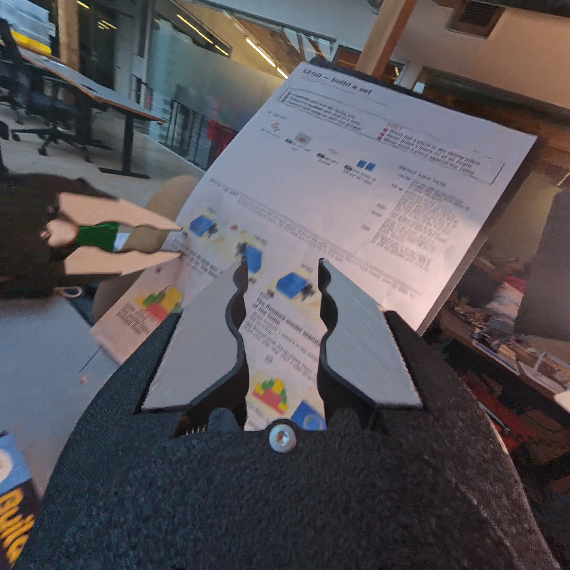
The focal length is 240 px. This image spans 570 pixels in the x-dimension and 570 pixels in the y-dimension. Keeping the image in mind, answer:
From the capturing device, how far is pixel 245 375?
0.254ft

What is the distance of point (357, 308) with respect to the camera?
9.5 cm

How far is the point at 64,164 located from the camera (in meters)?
2.580

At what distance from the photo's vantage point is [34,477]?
0.285 m

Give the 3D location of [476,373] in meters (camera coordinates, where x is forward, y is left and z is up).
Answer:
(1.801, -1.445, -0.667)

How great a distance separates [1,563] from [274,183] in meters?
0.413

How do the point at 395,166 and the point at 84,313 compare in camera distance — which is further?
the point at 84,313

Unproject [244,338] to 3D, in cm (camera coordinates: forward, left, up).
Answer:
(23.9, 4.0, -5.4)

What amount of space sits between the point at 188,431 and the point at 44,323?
564mm

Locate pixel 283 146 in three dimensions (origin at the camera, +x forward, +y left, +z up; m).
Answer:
(0.278, 0.002, 0.161)

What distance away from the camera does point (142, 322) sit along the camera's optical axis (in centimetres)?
27.6

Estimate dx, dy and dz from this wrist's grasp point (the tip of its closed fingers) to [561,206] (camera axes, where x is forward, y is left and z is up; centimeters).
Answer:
(2.2, -20.3, 4.3)

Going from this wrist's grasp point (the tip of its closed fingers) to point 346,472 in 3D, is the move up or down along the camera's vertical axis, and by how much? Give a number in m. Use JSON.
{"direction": "down", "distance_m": 0.051}

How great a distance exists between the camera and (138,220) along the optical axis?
0.237 meters

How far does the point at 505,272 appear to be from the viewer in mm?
1821

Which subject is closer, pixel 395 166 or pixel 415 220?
pixel 415 220

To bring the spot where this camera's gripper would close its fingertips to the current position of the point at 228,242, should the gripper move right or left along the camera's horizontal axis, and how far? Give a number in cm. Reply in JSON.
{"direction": "left", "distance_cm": 6.1}

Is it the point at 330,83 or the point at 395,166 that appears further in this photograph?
the point at 330,83

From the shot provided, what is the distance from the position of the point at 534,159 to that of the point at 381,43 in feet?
7.895

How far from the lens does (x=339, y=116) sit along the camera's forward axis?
278 mm

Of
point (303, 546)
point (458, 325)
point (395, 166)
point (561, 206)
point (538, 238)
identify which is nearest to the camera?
point (303, 546)

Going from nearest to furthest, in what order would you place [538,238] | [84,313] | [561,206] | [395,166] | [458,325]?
[561,206], [395,166], [84,313], [458,325], [538,238]

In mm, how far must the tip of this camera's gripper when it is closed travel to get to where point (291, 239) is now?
97

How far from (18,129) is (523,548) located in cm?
419.6

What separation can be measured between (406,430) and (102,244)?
622mm

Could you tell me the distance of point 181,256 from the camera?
274 mm

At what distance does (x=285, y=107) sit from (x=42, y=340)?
538 millimetres
